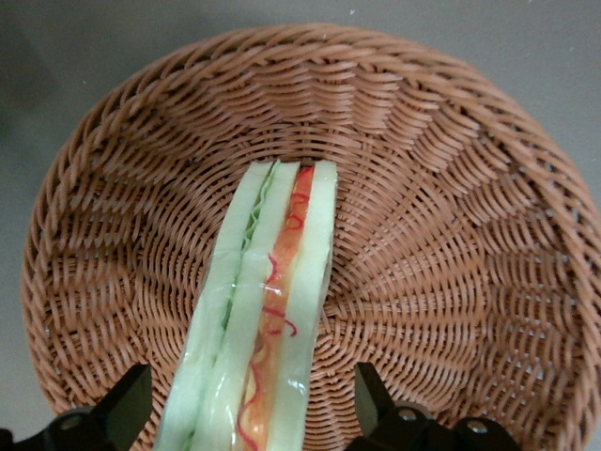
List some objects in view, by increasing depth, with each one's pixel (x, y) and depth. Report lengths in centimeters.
1. wrapped sandwich: [240, 382], 12.7 cm
2. brown wicker basket: [467, 256], 20.2 cm

